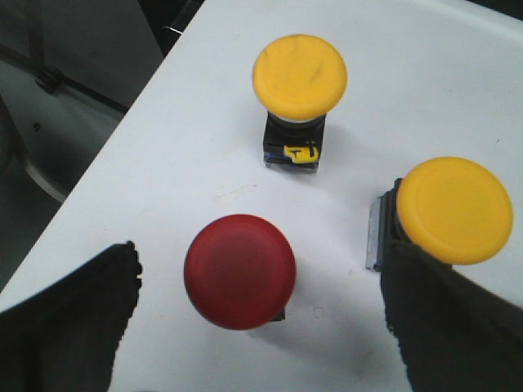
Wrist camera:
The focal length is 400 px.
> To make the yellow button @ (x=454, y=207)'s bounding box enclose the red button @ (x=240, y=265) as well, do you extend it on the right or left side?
Left.
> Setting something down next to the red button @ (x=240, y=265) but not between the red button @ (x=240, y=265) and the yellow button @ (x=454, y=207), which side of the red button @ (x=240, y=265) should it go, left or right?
Left.
